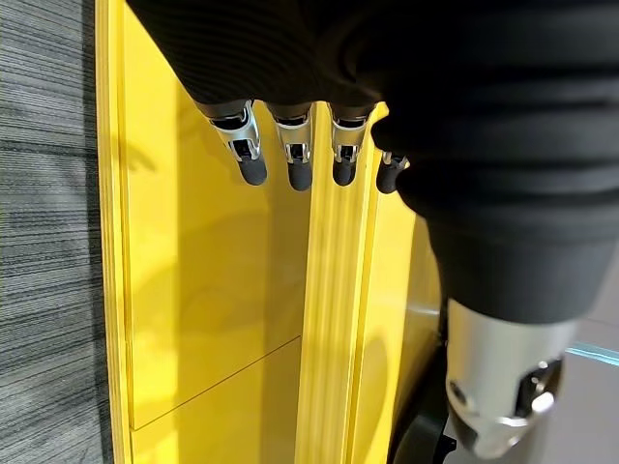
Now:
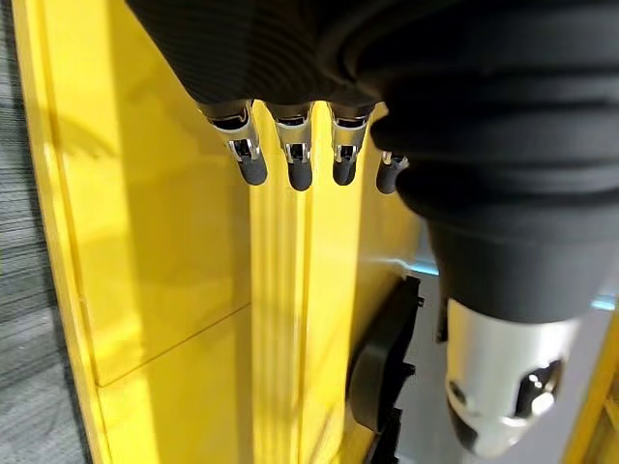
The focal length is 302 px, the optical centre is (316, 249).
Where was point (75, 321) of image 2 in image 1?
[118, 359]
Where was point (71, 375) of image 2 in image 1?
[106, 412]
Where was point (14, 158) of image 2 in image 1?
[80, 201]
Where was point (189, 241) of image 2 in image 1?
[228, 280]
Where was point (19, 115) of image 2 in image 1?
[88, 162]
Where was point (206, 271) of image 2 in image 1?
[242, 310]
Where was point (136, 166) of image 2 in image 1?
[188, 211]
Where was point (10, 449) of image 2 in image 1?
out of view
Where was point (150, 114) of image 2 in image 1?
[205, 163]
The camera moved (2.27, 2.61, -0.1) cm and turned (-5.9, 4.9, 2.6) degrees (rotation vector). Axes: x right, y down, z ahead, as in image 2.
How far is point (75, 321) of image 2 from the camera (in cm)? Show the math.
In image 1: (118, 359)
Lens distortion: small
Corrected for the turn = (118, 359) rotated by (5.9, -4.9, -2.6) degrees = (91, 340)
Disparity in y = 340 - 321 = 19 px
Pixels from centre = 340 - 249 = 91 px
Depth = (focal length * move down - pixels from centre * move ahead) / disparity = (302 * 2.61 - 91 * (-0.1)) / 19 = (788.22 - (-9.1)) / 19 = 797.32 / 19 = 42.0 cm
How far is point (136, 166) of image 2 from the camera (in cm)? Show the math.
In image 1: (188, 211)
Lens distortion: small
Corrected for the turn = (188, 211) rotated by (5.9, -4.9, -2.6) degrees = (151, 183)
Disparity in y = 183 - 166 = 17 px
Pixels from centre = 183 - 249 = -66 px
Depth = (focal length * move down - pixels from centre * move ahead) / disparity = (302 * 2.61 - (-66) * (-0.1)) / 17 = (788.22 - 6.6) / 17 = 781.62 / 17 = 46.0 cm
